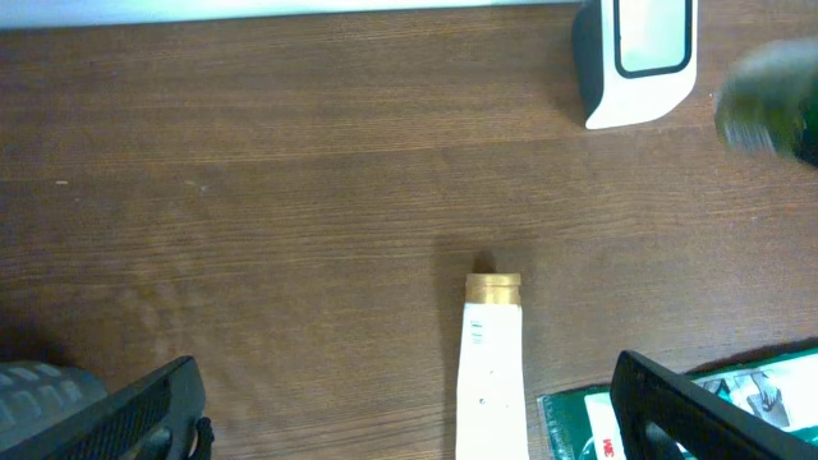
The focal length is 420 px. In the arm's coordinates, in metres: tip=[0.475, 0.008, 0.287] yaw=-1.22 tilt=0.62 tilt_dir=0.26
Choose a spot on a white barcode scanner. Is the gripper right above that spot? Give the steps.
White barcode scanner: pixel (632, 33)
Going straight down, the gripper lands at: (387, 316)
Error right in the image: about 0.205 m
Error up in the image: about 0.246 m
Image right, in the arm's axes = (cos(yaw), sin(yaw)) = (cos(-1.22), sin(-1.22)) = (0.344, -0.939)
Image up, in the arm's axes = (-sin(yaw), cos(yaw)) = (0.939, 0.344)
Move = error right * image right + error up * image up = 0.205 * (0.344, -0.939) + 0.246 * (0.939, 0.344) = (0.302, -0.108) m
New position = tip + move = (0.475, 0.008) + (0.302, -0.108) = (0.777, -0.100) m
Distance to move = sqrt(0.302^2 + (-0.108)^2) = 0.321 m
Lined up (within 0.02 m)? 0.321 >= 0.02, so no
